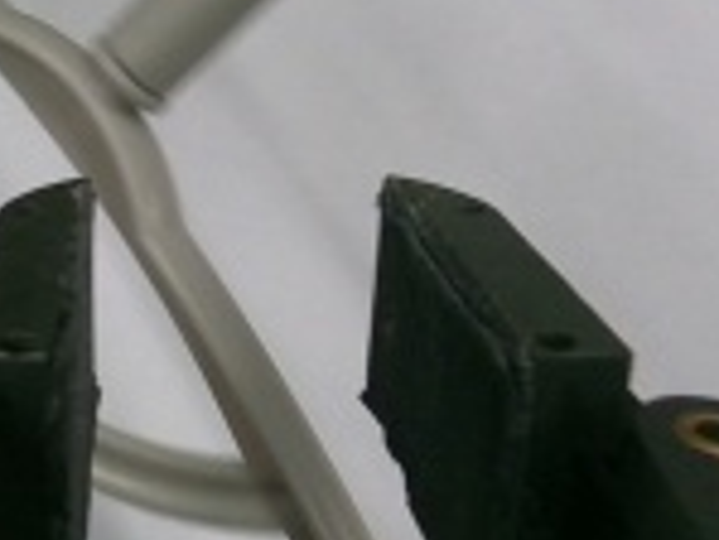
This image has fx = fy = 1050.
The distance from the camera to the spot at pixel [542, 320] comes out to 8.3 centimetres.
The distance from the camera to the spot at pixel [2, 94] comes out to 26.1 centimetres.
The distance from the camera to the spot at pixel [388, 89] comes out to 28.0 centimetres.
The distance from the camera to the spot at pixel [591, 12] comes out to 30.2 centimetres.
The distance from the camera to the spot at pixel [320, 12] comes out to 28.8 centimetres.
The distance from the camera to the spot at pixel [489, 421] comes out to 8.4 centimetres.
